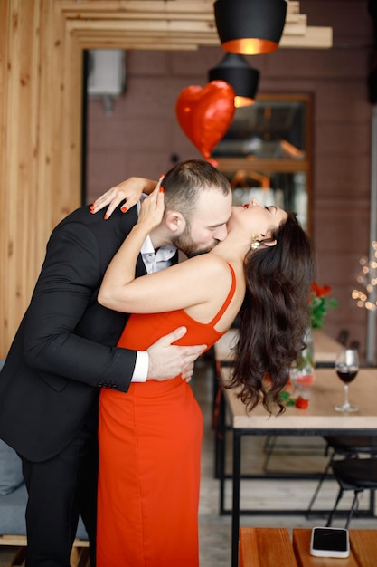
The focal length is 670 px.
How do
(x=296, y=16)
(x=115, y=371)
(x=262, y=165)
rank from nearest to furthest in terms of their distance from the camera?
(x=115, y=371)
(x=296, y=16)
(x=262, y=165)

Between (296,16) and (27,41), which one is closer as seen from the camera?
(27,41)

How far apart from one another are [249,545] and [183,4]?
3.11 meters

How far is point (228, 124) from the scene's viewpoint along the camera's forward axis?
4.18m

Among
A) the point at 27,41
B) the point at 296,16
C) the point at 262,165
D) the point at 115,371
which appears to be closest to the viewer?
the point at 115,371

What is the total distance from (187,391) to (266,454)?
114 inches

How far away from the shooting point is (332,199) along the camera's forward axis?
333 inches

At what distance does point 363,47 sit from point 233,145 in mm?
1979

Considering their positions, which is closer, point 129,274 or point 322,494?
point 129,274

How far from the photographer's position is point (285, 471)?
4480 millimetres

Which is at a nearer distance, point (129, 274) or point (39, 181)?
point (129, 274)

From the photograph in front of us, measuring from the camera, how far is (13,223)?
3.28 meters

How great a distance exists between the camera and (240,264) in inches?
82.6

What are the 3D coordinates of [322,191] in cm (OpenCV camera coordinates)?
(168, -115, 847)

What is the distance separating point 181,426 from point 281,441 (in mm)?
3370

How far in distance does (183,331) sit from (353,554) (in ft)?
2.64

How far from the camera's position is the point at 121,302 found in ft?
6.13

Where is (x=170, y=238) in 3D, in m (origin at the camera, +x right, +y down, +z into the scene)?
(-0.05, -0.13, 2.00)

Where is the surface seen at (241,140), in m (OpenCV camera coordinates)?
(0.69, -1.83, 8.66)

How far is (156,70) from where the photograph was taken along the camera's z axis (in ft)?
27.5

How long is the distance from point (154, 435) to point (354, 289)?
22.3ft

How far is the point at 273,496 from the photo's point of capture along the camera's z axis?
3996 mm

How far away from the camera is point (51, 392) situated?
205 centimetres
